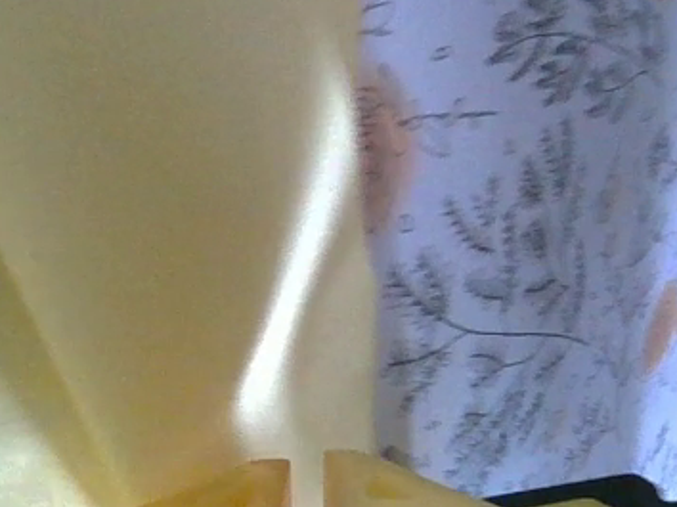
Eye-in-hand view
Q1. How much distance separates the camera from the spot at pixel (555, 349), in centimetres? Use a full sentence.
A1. The spot at pixel (555, 349) lies at roughly 20.9 centimeters from the camera.

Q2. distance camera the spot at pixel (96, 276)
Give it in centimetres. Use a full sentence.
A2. The spot at pixel (96, 276) is at a depth of 8.4 centimeters.

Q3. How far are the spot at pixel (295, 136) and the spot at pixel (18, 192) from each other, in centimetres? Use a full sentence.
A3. Measured in 3D, the distance from the spot at pixel (295, 136) to the spot at pixel (18, 192) is 4.2 centimeters.

